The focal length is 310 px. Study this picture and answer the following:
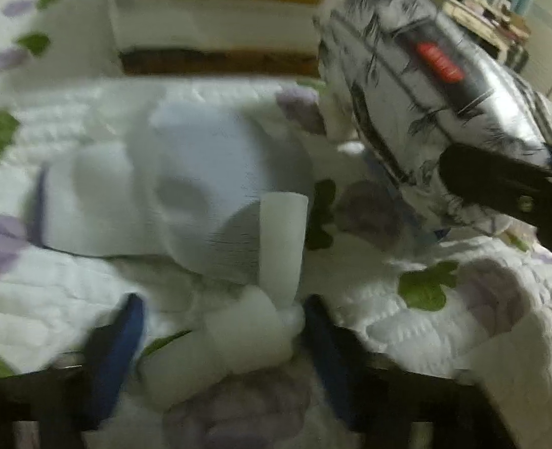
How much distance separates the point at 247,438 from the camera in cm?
7.8

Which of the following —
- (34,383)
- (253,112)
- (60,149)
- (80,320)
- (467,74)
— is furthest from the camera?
(253,112)

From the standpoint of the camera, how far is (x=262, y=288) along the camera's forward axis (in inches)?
4.05

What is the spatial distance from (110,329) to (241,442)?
0.178 feet

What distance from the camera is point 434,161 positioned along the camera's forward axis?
103 mm

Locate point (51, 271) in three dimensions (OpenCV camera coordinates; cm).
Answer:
(-9.7, 2.1, 10.9)

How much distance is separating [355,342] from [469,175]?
6.7 centimetres

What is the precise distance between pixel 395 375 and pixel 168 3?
0.658ft

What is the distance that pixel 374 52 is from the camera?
0.326 feet

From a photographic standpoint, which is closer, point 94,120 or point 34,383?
point 34,383

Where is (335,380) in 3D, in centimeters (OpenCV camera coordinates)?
(1.9, 4.5, 8.2)

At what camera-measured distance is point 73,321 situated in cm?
10.4

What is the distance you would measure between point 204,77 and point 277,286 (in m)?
0.15

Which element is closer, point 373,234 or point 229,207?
point 229,207

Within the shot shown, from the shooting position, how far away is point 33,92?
15.0 centimetres

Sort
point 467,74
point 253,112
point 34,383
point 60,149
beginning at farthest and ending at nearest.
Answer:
point 253,112 > point 60,149 > point 467,74 > point 34,383

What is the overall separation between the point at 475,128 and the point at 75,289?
0.552ft

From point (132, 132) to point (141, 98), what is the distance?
7.5 cm

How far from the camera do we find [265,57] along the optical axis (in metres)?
0.20

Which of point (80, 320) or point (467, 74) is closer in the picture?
point (467, 74)

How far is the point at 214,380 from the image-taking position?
0.291 ft

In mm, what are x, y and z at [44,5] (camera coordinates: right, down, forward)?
(-222, -228, 190)

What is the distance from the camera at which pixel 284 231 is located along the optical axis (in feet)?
0.34
